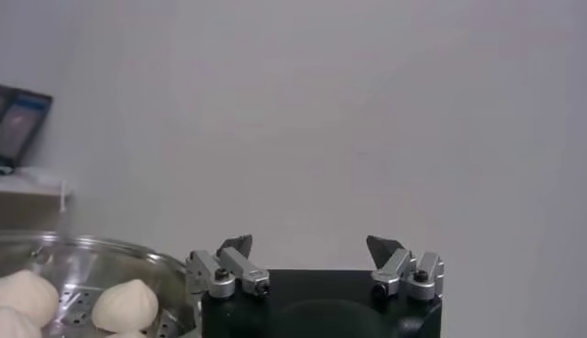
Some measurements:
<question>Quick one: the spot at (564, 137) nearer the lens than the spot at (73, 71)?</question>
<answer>Yes.</answer>
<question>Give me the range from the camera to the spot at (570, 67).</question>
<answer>Depth: 44.2 cm.</answer>
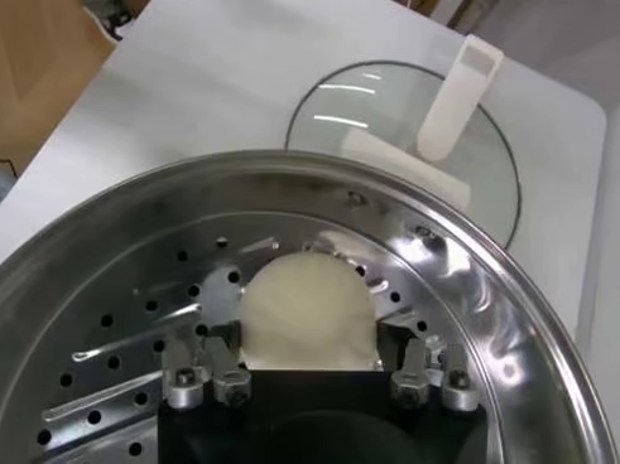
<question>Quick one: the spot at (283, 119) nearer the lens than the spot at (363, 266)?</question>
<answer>No.</answer>
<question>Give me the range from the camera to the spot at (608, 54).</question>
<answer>Depth: 63.8 cm.</answer>
